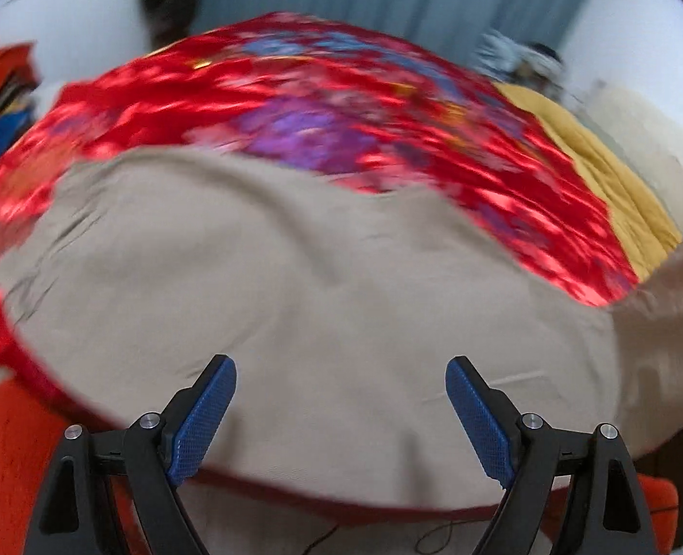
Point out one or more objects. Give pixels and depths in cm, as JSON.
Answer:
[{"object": "bed", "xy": [391, 121], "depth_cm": 41.4}, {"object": "pants", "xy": [322, 296], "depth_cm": 19.6}]

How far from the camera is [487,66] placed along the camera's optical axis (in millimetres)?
1563

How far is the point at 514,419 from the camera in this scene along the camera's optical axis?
0.069m

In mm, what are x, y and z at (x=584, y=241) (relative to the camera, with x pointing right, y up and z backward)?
(457, 68, -422)

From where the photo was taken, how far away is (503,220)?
1.154 feet

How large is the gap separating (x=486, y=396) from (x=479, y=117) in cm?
73.9

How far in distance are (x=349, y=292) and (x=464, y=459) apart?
13.9 cm

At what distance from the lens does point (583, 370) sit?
230 mm

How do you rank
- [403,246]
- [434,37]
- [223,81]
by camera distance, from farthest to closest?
[434,37]
[223,81]
[403,246]

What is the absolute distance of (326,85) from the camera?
1.394ft

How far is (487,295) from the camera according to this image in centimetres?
24.5

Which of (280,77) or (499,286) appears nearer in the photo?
(499,286)

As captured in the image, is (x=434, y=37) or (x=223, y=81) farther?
(x=434, y=37)

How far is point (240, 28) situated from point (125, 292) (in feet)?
3.238

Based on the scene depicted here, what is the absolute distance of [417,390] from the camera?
0.582 ft

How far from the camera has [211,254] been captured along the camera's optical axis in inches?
7.41

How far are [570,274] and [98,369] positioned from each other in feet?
1.695

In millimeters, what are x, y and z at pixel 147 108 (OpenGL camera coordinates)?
(-269, 236, -302)
